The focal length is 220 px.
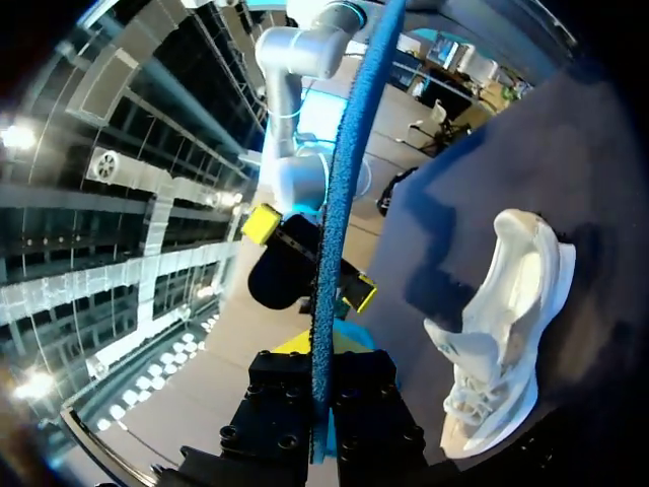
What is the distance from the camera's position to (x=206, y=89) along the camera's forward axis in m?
3.309

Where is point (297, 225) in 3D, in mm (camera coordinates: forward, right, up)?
(240, -29, 26)

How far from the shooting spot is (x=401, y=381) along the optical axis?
37.9 centimetres

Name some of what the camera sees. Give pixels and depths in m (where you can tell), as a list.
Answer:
- insole (339, 204): 0.056 m
- shoe (501, 334)

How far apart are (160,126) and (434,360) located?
17.088ft

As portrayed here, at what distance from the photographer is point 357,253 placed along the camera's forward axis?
2399mm

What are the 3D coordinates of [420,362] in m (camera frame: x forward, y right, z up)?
(0.354, 0.195, -0.228)

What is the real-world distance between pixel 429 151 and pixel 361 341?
7.032 feet

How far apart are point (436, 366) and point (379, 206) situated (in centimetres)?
168.1

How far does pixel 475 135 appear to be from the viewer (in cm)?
38.9

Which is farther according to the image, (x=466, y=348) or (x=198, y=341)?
(x=198, y=341)

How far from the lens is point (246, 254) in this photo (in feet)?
8.162

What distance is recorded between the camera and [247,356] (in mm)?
2154

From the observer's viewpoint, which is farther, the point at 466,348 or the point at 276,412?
the point at 466,348

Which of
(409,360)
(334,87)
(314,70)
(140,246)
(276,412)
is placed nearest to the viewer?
(276,412)

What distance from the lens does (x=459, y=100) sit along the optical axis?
1622 mm

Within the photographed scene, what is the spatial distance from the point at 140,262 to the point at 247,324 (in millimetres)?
3169

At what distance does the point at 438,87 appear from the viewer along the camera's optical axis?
5.215 feet
